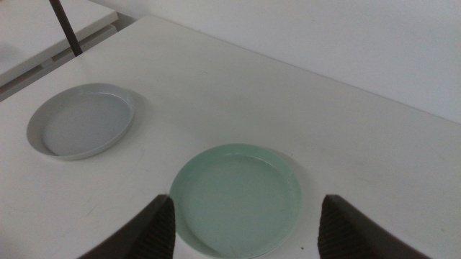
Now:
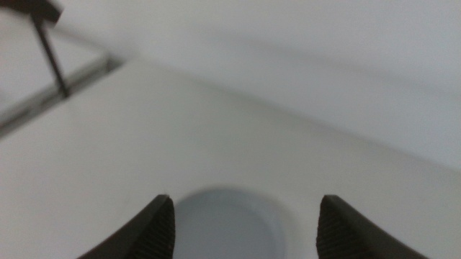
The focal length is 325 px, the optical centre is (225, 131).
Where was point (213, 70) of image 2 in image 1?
[226, 28]
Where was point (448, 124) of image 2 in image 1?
out of view
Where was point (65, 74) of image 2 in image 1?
[75, 32]
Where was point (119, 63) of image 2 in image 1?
[129, 21]
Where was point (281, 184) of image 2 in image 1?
[293, 144]
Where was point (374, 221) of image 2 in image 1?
[387, 182]
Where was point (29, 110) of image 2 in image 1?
[40, 67]
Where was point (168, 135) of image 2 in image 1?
[180, 94]
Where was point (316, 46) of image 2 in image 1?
out of view
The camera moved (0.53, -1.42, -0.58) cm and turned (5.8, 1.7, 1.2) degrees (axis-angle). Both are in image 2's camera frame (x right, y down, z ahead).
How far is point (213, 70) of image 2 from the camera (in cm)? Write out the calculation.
Same point in image 1: (226, 28)
Lens distortion: small
With the camera's turn undone = (226, 28) rotated by (-5.8, -1.7, -1.2) degrees = (215, 63)
Parallax in y = 63 - 70 = -7 px, too small to triangulate
Depth by eye ~ 76.2 cm
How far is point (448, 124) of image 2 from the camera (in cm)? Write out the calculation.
Same point in image 1: out of view, so can't triangulate
Depth by eye ~ 51.1 cm
